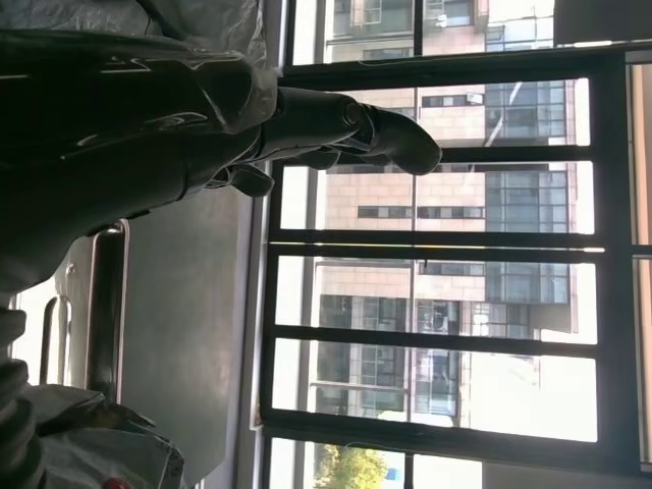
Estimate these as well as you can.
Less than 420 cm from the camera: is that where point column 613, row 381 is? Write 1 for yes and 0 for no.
1
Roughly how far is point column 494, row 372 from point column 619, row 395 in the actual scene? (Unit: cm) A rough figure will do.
The segment joining point column 494, row 372 and point column 619, row 395 has a length of 65 cm.
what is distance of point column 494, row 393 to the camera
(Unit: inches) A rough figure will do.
The camera sees point column 494, row 393 at a depth of 105 in.
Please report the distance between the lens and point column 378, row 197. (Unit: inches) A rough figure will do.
The camera sees point column 378, row 197 at a depth of 120 in.
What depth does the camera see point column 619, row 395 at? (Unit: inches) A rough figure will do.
The distance from the camera to point column 619, row 395 is 96 in.
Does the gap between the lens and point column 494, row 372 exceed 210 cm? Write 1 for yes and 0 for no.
1
